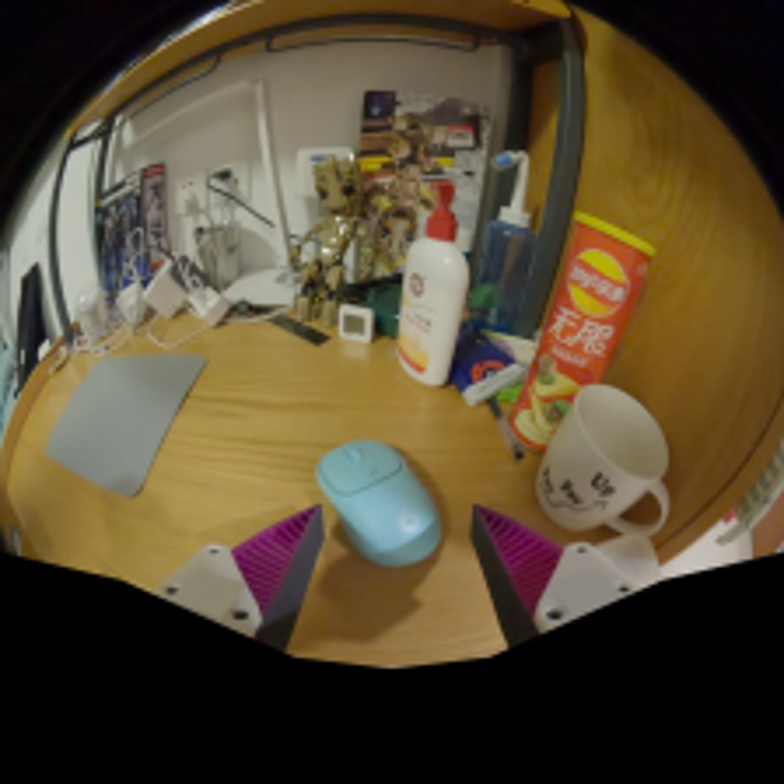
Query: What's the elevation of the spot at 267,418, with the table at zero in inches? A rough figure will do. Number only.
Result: 0
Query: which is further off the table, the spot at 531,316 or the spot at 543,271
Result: spot at 543,271
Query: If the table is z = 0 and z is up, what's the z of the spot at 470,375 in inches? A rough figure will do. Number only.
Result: 1
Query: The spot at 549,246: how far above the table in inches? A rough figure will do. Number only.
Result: 6
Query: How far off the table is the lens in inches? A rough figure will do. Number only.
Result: 8
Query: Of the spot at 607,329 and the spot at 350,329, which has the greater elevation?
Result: spot at 607,329
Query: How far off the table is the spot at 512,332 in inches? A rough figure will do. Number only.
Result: 1
